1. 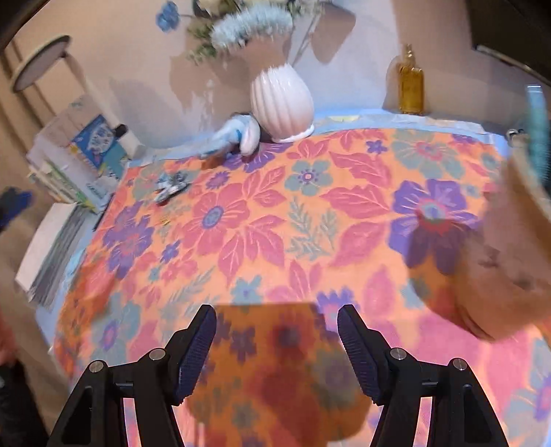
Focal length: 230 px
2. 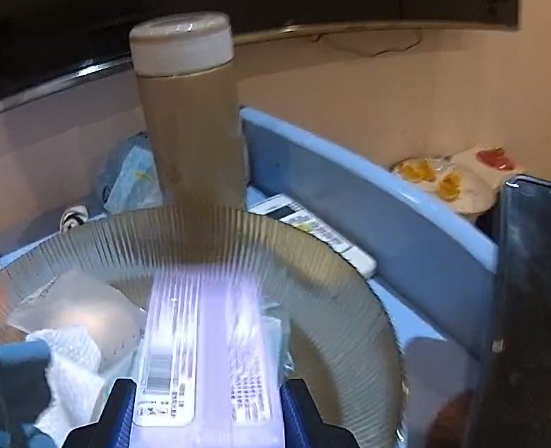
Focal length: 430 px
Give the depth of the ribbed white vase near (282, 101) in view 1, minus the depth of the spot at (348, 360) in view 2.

4.8 cm

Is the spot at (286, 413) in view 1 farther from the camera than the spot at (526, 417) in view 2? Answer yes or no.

no

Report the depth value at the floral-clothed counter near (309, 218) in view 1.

about 23.1 cm

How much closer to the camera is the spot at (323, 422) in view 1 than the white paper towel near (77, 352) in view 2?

8.8 cm

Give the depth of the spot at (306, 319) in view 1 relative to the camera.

about 16.5 cm

